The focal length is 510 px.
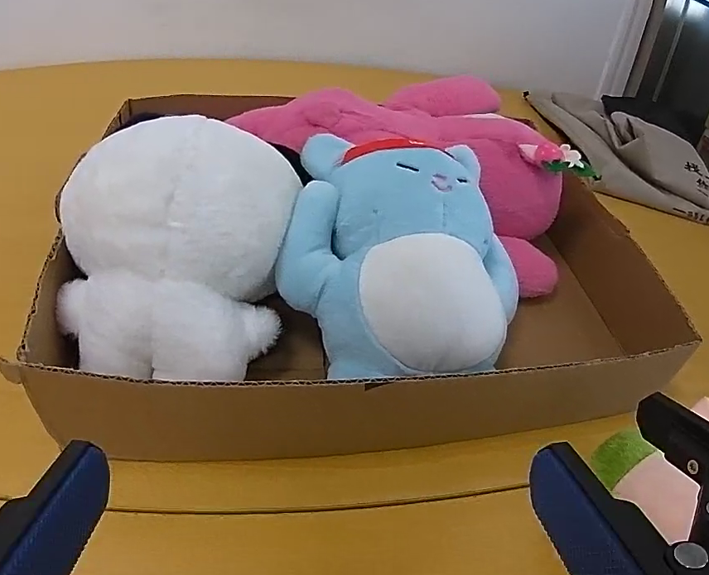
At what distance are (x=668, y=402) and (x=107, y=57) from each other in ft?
3.103

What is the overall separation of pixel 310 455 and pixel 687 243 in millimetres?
609

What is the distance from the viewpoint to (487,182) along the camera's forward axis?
0.417m

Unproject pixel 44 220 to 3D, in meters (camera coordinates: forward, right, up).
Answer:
(0.421, -0.296, 0.066)

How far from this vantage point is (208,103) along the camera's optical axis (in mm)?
465

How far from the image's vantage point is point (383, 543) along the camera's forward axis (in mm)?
263

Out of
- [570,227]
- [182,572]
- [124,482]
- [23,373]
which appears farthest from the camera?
[570,227]

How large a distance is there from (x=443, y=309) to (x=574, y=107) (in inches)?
28.81

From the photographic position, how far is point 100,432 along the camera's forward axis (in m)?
0.240

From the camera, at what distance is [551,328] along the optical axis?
1.361ft

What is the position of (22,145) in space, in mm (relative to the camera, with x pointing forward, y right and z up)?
(522, -411, 182)

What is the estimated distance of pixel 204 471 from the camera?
10.88 inches

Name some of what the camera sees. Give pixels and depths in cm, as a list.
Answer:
- blue plush (402, 263): 29.0 cm
- white plush (170, 246): 26.1 cm
- pink plush (493, 172): 41.6 cm
- cardboard box (344, 412): 25.9 cm
- grey cloth bag (634, 164): 67.3 cm

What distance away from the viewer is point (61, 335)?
27.4cm

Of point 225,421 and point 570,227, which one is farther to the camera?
point 570,227

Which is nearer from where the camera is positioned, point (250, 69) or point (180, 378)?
point (180, 378)

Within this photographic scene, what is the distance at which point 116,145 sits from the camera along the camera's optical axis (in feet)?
0.894

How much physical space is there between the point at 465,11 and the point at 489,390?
80.9 cm
